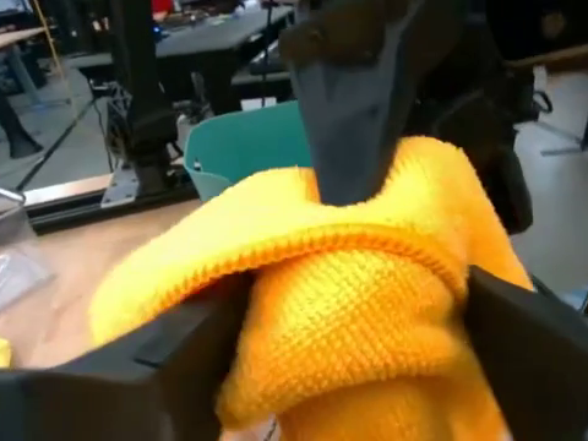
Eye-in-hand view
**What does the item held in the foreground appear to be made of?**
It appears to be made of a soft, textured fabric.

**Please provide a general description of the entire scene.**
Dark gripper parts hold a bunched yellow-orange cloth in the foreground, above a light wood-toned work surface. Behind it are a teal container and black mechanical equipment. The background shows an indoor room with a grey floor and further tables and equipment.

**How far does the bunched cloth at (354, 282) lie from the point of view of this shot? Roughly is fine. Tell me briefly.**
From the lens, the bunched cloth at (354, 282) is about 0.08 metres away.

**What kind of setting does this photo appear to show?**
An indoor workspace with robotic equipment

